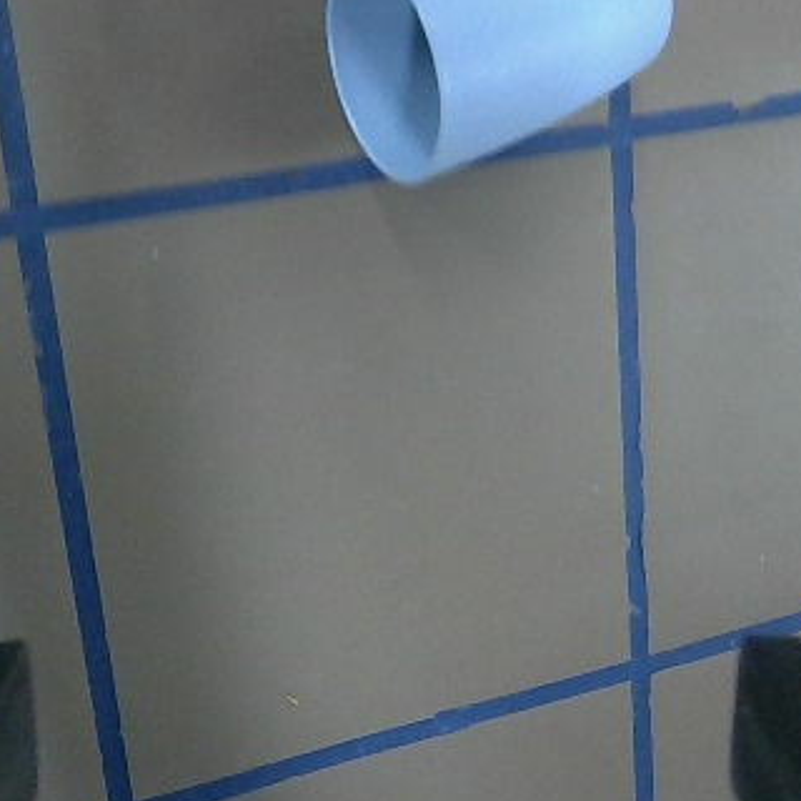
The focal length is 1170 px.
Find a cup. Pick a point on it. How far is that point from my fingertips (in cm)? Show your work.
Where the fingertips would meet: at (382, 653), depth: about 15.9 cm
Cup: at (469, 36), depth: about 37.6 cm
Forward = object depth - fingertip depth = 37.6 - 15.9 = 21.7 cm
Right of the fingertips: about 4.3 cm
Down from the fingertips: about -14.6 cm
Total distance = sqrt(forward^2 + right^2 + down^2) = sqrt(21.7^2 + 4.3^2 + (-14.6)^2) = 26.5 cm
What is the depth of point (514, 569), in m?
0.51
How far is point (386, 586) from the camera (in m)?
0.49
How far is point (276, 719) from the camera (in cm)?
49.1
